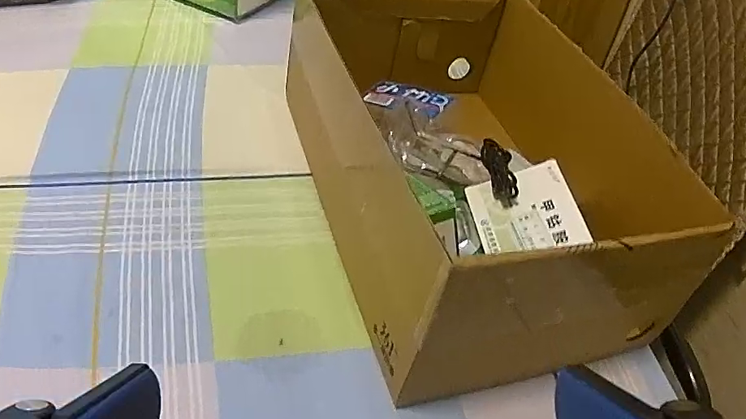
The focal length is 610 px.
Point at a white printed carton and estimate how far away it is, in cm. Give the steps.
Position in the image: (530, 220)
Endpoints: (476, 232), (573, 200)
Size in the image = sqrt((573 - 476)^2 + (232 - 200)^2) = 102 px
Actual size ≈ 7.2 cm
Distance = focal length * actual size / size in the image = 610 * 7.2 / 102 = 43.1 cm
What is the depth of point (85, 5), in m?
0.65
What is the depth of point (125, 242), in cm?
41.5
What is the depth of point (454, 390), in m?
0.36
